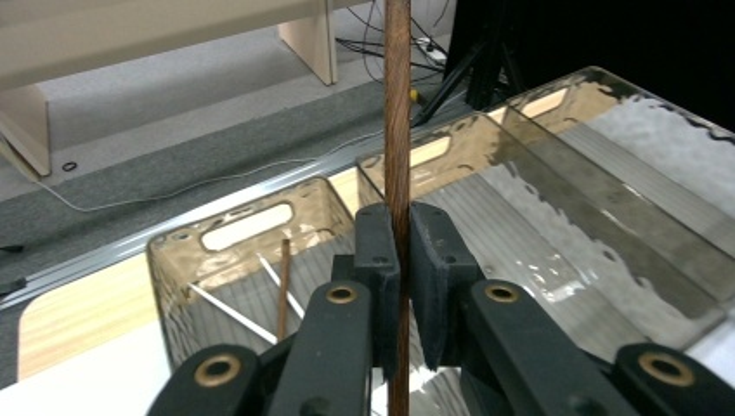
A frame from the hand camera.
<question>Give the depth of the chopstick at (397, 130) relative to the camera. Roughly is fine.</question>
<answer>9cm.</answer>
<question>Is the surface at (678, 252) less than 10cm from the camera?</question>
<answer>Nope.</answer>
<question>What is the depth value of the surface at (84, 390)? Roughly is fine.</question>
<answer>29cm.</answer>
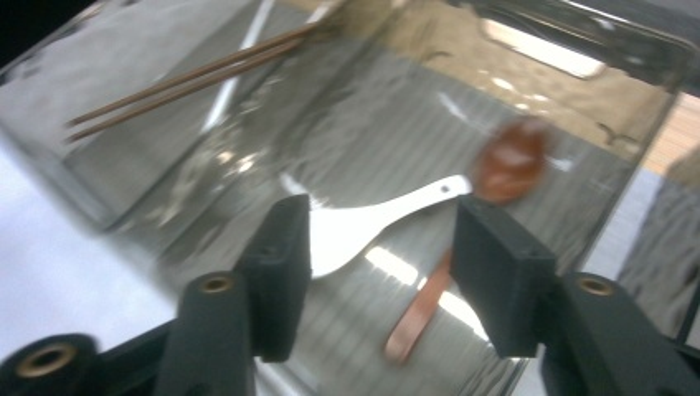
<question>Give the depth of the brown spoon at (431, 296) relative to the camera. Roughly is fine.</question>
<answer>21cm.</answer>
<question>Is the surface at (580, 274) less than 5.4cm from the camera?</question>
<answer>Nope.</answer>
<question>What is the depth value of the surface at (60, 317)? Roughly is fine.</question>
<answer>24cm.</answer>
